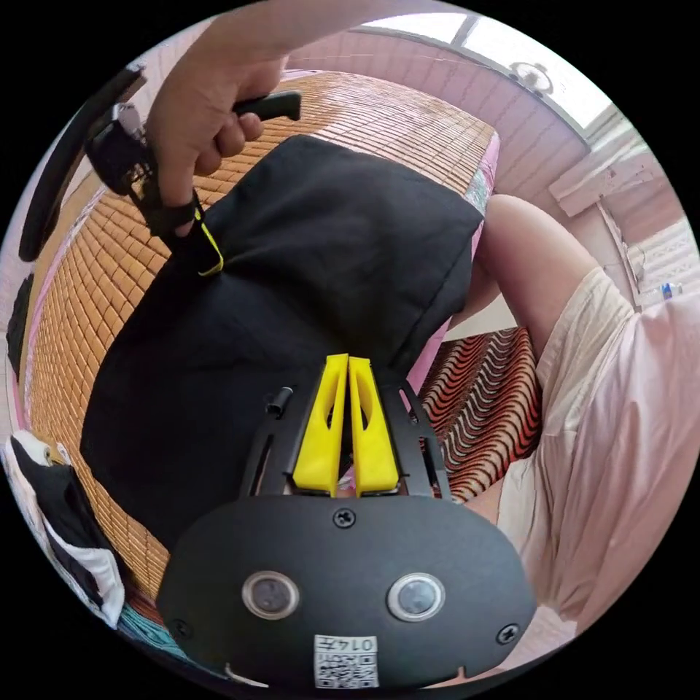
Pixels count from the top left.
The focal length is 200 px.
- Euclidean the surface at (179, 342)–the surface at (283, 273): 12.1 cm
- Euclidean the surface at (512, 413)–the surface at (207, 284): 41.0 cm
- Euclidean the surface at (193, 313)–the surface at (301, 297): 10.8 cm
- nearer item, the surface at (324, 186) vs the surface at (179, 342): the surface at (179, 342)
- the surface at (193, 313) camera depth: 15.8 cm
- measured depth of the surface at (283, 273): 18.1 cm
- the surface at (512, 413) depth from viewpoint: 23.6 cm
